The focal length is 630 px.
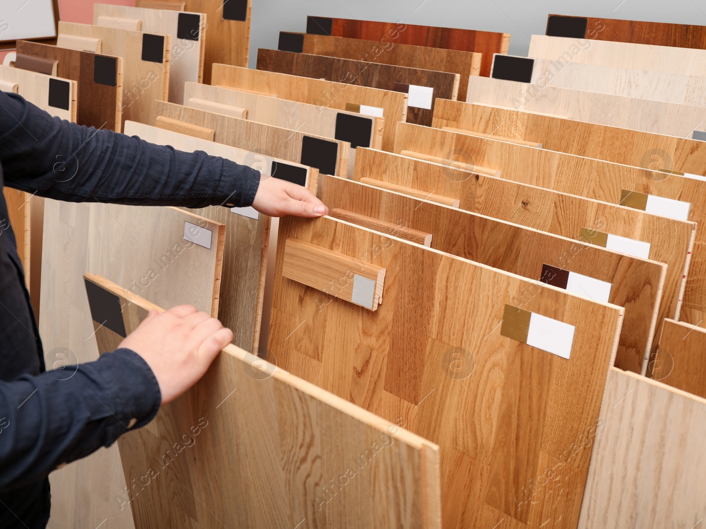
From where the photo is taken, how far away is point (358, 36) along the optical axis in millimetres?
2521

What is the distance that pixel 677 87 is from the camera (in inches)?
61.7

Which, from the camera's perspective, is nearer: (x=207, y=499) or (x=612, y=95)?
(x=207, y=499)

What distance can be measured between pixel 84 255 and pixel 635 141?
1.21m

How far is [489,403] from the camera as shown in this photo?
91cm

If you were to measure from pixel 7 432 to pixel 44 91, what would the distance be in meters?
1.55

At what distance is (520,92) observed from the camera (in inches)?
66.1

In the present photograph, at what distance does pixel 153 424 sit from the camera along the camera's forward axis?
2.75 feet

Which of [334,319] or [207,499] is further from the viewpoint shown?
[334,319]

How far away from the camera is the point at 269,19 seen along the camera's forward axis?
3474 mm

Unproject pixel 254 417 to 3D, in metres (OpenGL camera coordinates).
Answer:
(-0.11, -0.17, -0.68)

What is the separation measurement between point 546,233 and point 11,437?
72 cm

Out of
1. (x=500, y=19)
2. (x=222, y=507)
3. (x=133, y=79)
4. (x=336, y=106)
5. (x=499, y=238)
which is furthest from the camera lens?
(x=500, y=19)

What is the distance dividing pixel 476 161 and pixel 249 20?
1.35 m

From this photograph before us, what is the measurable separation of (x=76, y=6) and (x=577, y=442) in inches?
141

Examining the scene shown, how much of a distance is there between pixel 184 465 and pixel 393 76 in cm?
136

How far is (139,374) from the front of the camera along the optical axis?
1.99 ft

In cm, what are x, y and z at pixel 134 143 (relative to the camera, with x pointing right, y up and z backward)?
(-33, 19, -96)

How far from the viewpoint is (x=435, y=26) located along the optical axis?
2663 millimetres

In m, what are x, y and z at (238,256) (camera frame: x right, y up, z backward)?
(-0.22, 0.02, -1.21)

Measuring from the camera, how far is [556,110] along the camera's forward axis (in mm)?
1594

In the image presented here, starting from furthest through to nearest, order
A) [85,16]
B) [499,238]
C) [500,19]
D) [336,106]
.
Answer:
[85,16] > [500,19] > [336,106] > [499,238]

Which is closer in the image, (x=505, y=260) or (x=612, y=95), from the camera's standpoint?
(x=505, y=260)
